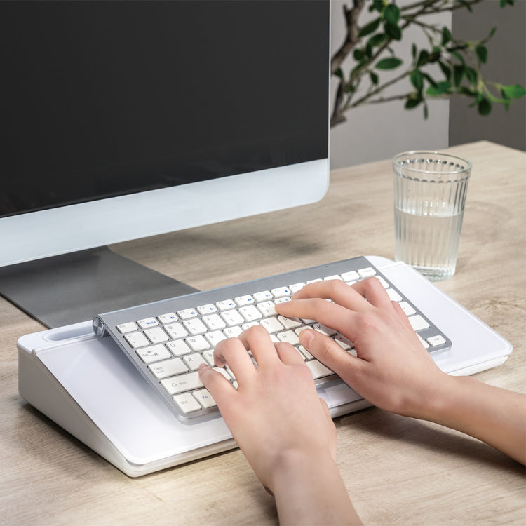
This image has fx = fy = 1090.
* **object length the wireless keyboard at [228, 315] (cm):** 25.5
* **camera proximity the drinking glass at [429, 210] vs the white keyboard key at [181, 383]:** white keyboard key
* **the drinking glass at [429, 210] measured width (cm):** 7.0
* **the drinking glass at [429, 210] measured length (cm):** 12.9
